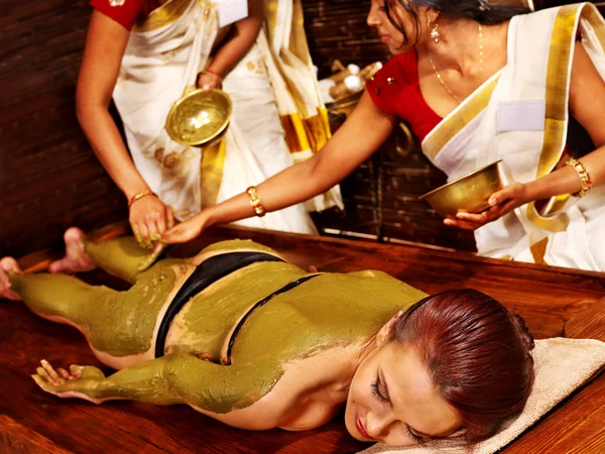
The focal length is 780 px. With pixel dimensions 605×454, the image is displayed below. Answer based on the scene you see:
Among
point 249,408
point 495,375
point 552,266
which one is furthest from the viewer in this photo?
point 552,266

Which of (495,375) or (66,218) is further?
(66,218)

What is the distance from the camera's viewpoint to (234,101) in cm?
298

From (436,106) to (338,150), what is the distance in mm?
326

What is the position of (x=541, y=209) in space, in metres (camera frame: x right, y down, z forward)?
(0.71, -0.05, 2.33)

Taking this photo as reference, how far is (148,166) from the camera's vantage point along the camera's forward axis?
312 centimetres

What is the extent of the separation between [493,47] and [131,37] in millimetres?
1296

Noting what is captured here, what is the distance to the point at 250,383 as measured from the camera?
1.59 m

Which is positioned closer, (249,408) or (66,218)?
(249,408)

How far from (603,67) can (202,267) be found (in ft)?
3.97

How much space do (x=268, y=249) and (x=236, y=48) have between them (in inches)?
39.0

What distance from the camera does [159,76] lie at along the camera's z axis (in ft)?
9.50

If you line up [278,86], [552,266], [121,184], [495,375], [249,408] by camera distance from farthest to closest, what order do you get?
[278,86] → [121,184] → [552,266] → [249,408] → [495,375]

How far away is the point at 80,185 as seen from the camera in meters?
3.23

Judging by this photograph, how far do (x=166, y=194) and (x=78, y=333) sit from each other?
90cm

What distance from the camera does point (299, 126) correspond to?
3080 mm

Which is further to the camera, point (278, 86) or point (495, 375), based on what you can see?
point (278, 86)

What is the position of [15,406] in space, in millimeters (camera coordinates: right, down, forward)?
(-736, 459, 2006)

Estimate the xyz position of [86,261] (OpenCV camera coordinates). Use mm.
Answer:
(-743, 120, 2688)

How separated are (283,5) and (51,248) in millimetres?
1326

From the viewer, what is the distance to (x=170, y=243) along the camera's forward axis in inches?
90.9

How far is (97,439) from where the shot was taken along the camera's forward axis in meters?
1.79

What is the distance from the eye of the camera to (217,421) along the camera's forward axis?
1.79m
